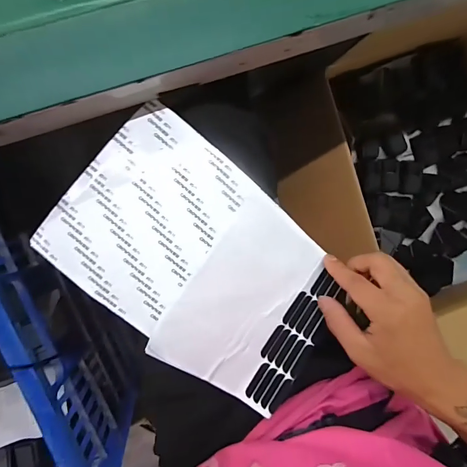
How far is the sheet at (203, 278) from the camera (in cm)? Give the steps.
Endpoints: (88, 164), (302, 365)
True size ≈ 26.8 cm
Size in the image = sqrt((302 - 88)^2 + (365 - 164)^2) = 294 px
Focal length ≈ 350 px
Distance = focal length * true size / size in the image = 350 * 26.8 / 294 = 31.9 cm
